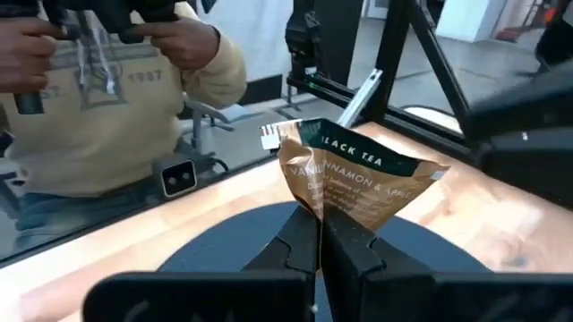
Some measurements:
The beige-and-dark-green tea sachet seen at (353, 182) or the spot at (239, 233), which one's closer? the beige-and-dark-green tea sachet seen at (353, 182)
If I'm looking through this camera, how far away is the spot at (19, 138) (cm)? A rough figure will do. 56 centimetres
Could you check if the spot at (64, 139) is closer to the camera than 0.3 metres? no
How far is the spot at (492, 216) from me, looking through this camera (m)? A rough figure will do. 0.39 metres
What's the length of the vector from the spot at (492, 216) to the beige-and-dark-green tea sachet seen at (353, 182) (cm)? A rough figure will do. 39 centimetres
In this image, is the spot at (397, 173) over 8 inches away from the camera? no
